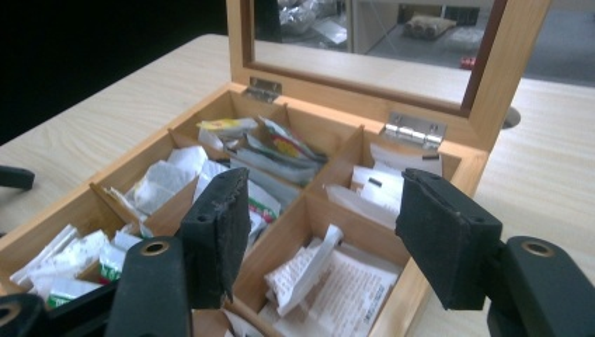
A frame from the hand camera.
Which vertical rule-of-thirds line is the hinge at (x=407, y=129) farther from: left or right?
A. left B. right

A.

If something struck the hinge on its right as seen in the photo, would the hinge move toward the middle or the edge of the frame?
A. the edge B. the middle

B.

